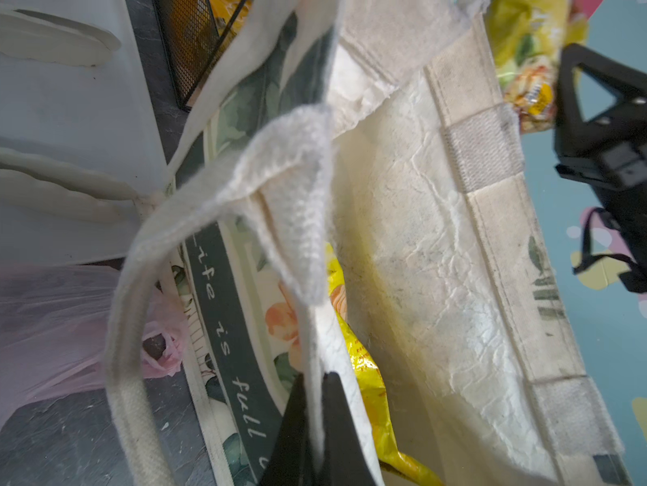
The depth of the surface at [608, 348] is 52.1 centimetres.
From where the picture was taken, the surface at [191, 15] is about 27.3 centimetres away.
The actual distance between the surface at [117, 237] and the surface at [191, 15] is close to 22.6 centimetres.
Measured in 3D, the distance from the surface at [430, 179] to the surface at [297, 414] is 14.8 centimetres.
